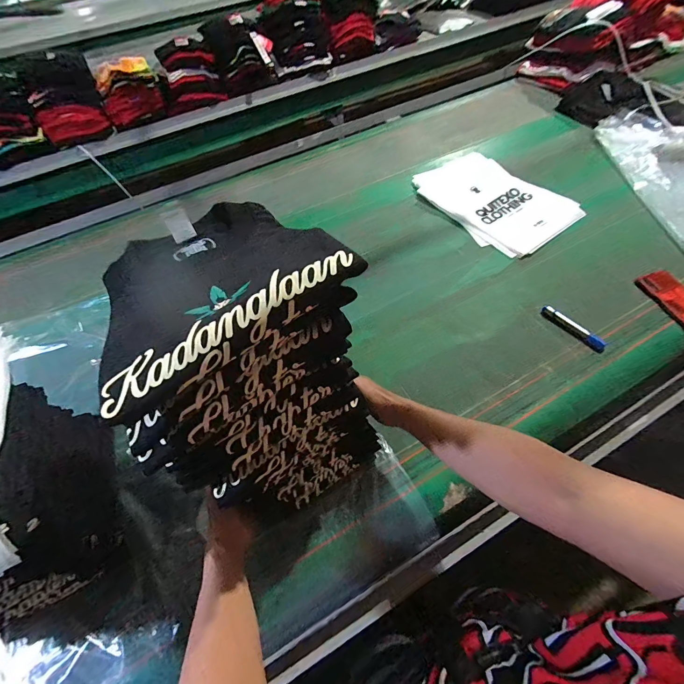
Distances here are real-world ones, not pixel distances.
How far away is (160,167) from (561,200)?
66.51 inches

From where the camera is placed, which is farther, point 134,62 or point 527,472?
point 134,62

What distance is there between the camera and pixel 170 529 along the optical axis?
587 mm

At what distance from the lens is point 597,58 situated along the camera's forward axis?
1.21 m

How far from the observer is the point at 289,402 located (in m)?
0.37

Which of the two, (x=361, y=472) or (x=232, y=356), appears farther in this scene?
(x=361, y=472)

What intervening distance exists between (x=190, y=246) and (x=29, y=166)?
1723mm

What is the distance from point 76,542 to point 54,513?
2.24 inches

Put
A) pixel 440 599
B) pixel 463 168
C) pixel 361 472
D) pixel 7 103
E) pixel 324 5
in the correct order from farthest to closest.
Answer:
pixel 324 5, pixel 7 103, pixel 463 168, pixel 440 599, pixel 361 472

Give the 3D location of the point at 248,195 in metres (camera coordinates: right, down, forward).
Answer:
(-0.320, -0.500, 1.186)

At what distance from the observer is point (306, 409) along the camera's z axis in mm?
385

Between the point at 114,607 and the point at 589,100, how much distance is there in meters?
1.92

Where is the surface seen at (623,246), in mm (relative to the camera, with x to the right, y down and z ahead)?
(761, -257, 941)

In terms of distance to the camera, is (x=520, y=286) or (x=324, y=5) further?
(x=324, y=5)

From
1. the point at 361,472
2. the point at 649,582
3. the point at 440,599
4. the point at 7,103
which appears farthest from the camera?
the point at 7,103

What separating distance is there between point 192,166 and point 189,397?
1816 mm

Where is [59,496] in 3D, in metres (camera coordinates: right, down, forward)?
(-0.430, 0.234, 0.528)

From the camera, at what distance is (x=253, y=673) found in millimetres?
356

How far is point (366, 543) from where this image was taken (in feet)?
1.86

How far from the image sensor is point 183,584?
556 millimetres

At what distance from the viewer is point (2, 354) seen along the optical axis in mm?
496

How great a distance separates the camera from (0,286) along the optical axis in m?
1.18

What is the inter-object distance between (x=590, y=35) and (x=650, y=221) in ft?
2.48
